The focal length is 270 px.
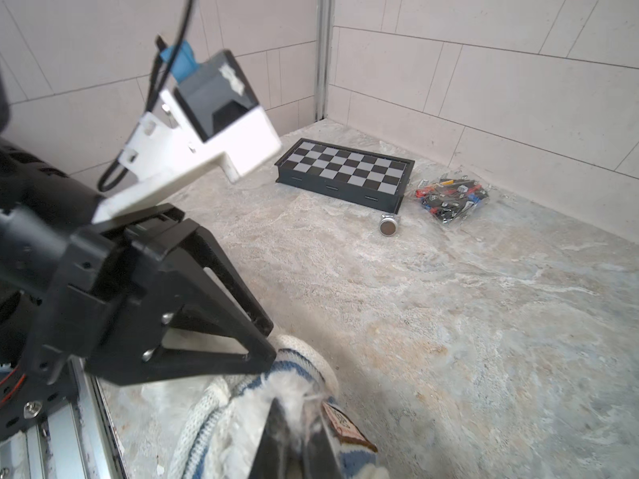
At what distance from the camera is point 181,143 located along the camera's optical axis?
4.67 inches

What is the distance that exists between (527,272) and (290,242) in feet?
1.14

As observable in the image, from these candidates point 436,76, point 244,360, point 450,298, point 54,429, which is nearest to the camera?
point 244,360

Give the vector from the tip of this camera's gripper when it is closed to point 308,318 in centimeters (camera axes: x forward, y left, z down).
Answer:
(25.3, 0.4, 4.0)

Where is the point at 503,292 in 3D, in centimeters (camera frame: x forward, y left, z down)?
(39.5, -24.5, 6.9)

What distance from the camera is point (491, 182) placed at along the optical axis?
0.62 meters

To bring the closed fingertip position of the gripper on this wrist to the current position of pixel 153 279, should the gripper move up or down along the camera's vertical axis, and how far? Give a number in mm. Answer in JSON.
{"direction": "up", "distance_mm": 40}

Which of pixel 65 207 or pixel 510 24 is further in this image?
pixel 510 24

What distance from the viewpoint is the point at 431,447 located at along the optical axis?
0.26 meters

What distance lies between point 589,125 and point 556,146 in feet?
0.14

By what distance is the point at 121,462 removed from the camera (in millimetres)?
220

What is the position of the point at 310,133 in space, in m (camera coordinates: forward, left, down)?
(0.746, 0.031, -0.264)

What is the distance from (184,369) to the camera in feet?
0.41

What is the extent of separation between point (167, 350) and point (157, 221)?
0.06m

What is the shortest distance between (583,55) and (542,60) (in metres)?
0.05

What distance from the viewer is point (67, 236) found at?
10.8 centimetres

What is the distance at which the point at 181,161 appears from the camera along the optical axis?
0.394 ft

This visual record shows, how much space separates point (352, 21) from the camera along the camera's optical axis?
69.3 centimetres

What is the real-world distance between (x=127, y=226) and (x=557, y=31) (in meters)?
0.64

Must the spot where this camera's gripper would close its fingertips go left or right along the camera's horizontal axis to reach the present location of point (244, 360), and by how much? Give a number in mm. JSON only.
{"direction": "left", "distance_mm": 29}

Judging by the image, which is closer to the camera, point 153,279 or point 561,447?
point 153,279

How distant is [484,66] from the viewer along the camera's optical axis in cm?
55.6

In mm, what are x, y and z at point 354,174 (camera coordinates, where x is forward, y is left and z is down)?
(525, -61, -112)

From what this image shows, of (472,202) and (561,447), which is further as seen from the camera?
(472,202)

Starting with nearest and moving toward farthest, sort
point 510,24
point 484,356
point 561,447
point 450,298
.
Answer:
point 561,447, point 484,356, point 450,298, point 510,24

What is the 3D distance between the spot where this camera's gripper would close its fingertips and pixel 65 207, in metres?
0.13

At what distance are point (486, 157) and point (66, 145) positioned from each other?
81.8 cm
